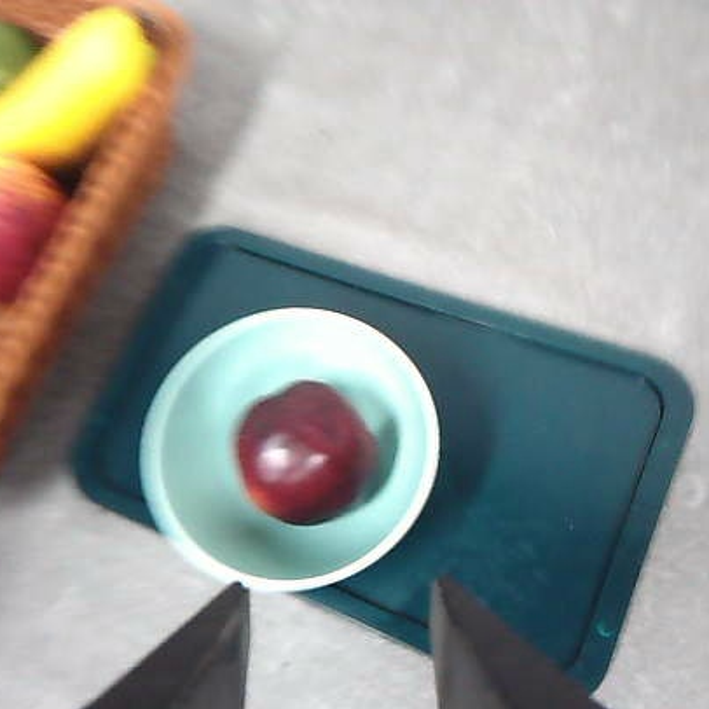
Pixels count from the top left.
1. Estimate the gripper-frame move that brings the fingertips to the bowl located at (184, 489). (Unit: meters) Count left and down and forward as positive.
(+0.065, +0.078, +0.197)
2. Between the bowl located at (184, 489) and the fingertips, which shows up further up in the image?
the bowl located at (184, 489)
